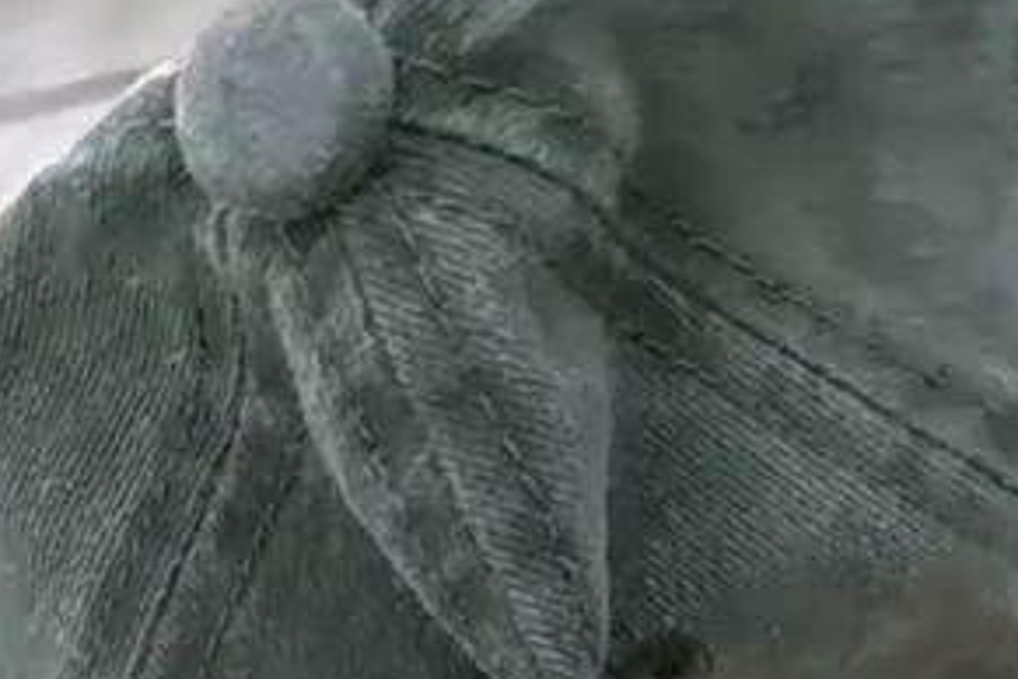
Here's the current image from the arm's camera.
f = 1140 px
(1) To pick up the top button, how wide is it across? Measure in centimetres. Leave out the unit.
Solution: 1.8
(2) Say the depth of the top button. Measure in centimetres. Leave out the unit.
Solution: 8.9
